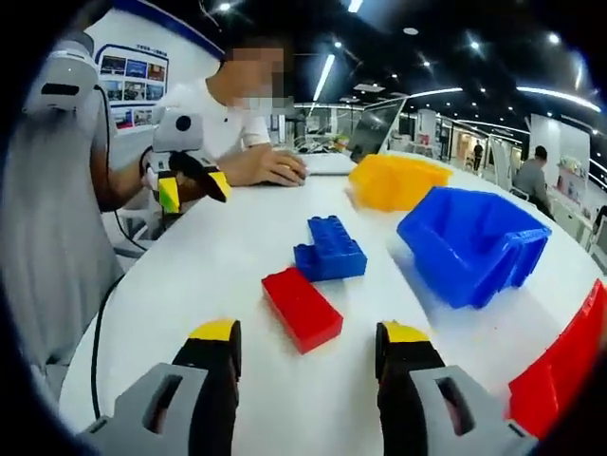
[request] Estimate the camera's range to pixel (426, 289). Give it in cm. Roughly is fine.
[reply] 16
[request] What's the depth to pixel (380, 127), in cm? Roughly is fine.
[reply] 52
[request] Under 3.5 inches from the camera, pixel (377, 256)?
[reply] no
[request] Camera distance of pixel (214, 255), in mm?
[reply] 209
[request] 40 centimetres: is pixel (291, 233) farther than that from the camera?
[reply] no
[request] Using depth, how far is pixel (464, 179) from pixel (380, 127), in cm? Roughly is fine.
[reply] 48
